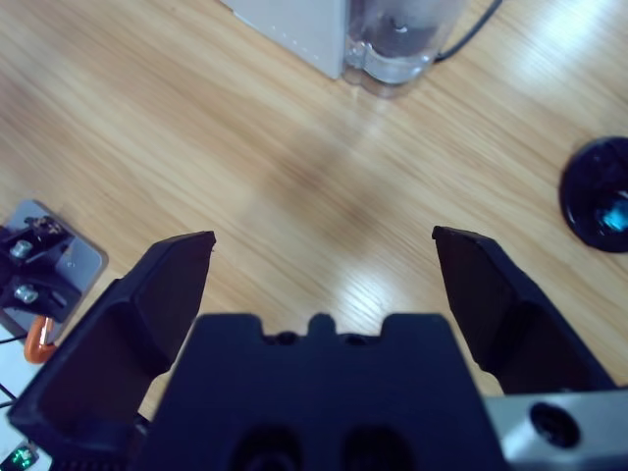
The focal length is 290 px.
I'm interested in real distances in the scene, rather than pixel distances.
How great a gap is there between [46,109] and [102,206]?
12.3 cm

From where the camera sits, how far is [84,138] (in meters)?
0.292

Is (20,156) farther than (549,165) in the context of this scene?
Yes

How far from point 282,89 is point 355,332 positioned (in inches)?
9.69

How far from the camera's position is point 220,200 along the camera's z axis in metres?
0.286

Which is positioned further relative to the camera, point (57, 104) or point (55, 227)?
point (57, 104)

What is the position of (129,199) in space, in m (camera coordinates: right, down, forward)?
(-0.192, -0.049, 0.289)

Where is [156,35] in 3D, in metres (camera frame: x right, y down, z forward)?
(-0.167, -0.216, 0.290)

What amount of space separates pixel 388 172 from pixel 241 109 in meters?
0.156

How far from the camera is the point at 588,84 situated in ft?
0.894

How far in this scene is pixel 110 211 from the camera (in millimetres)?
290

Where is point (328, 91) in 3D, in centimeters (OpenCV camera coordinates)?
(0.6, -15.3, 28.3)

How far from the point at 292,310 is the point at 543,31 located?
365mm

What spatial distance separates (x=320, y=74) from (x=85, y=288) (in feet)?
1.022

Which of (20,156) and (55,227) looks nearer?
(55,227)

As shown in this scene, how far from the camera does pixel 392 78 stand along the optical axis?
250 mm

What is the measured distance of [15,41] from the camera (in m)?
0.296

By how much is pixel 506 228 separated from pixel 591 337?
0.132m

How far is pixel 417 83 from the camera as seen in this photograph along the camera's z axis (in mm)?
278

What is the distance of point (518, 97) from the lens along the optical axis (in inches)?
10.85

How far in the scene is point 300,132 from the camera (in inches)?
11.17
